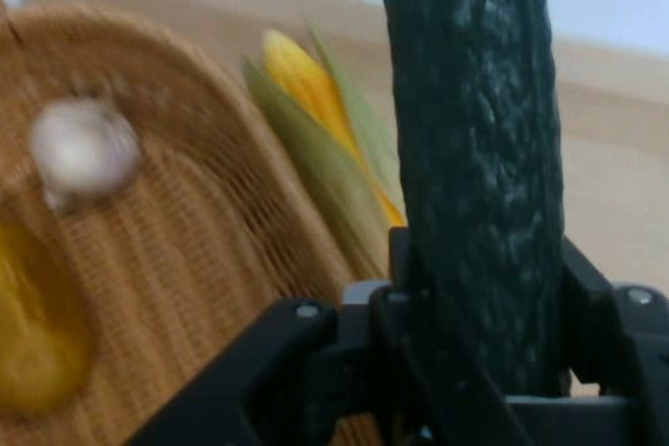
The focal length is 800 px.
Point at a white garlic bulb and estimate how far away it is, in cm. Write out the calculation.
Location: (85, 148)
Edges: (69, 98), (101, 194)
Apparent size = √((101 - 69)² + (194 - 98)²) = 101 px
True size ≈ 4.9 cm
Depth = focal length · true size / apparent size = 800 · 4.9 / 101 = 38.8 cm
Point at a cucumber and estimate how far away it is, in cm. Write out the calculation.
Location: (473, 74)
Edges: (395, 109), (555, 90)
Apparent size = √((555 - 395)² + (109 - 90)²) = 161 px
True size ≈ 3.0 cm
Depth = focal length · true size / apparent size = 800 · 3.0 / 161 = 14.9 cm
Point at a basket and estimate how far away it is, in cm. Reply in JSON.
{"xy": [189, 182], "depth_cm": 38.1}
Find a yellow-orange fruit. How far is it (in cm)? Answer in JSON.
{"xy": [5, 319], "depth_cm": 33.5}
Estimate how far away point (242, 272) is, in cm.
36.6
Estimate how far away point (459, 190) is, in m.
0.14
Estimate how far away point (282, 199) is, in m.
0.32
